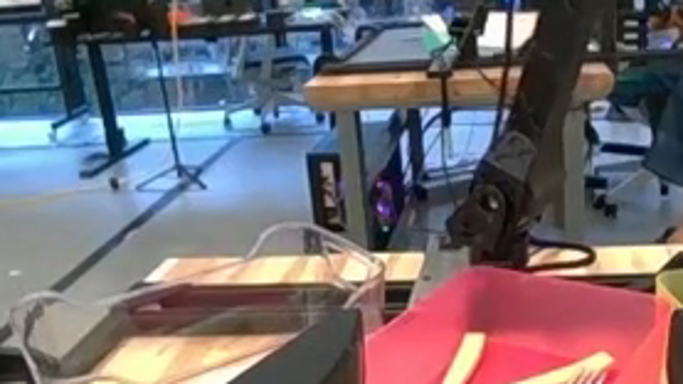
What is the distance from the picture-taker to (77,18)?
414.1 centimetres

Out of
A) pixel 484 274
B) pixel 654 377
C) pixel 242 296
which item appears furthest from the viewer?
pixel 242 296

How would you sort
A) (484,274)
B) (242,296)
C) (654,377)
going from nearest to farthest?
1. (654,377)
2. (484,274)
3. (242,296)

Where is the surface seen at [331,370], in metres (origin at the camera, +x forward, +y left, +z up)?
(0.085, 0.001, -0.019)

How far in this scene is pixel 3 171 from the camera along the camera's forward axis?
15.278 ft

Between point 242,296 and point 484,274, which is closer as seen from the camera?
point 484,274

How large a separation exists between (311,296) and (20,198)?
148.72 inches

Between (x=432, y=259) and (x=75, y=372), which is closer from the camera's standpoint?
(x=75, y=372)

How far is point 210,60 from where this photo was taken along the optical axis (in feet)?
15.073

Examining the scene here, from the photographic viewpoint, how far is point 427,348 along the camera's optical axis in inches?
25.31

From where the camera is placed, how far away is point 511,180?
66.8 centimetres

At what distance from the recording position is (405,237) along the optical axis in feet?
9.078

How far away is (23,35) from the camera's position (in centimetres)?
491.7

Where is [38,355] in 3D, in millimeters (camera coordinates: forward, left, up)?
(654, 234, -129)

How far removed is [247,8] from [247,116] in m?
0.925

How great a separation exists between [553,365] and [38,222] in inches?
139.06

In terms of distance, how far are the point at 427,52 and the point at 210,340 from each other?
1589 millimetres

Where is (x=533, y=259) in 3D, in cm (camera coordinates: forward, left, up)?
(80.0, -19.8, -7.0)

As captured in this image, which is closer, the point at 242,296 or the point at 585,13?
the point at 585,13

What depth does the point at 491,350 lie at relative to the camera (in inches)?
26.28

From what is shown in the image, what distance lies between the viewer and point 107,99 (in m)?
4.601

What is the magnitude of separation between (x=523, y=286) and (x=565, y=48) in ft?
0.671

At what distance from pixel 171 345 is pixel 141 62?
422.2 centimetres
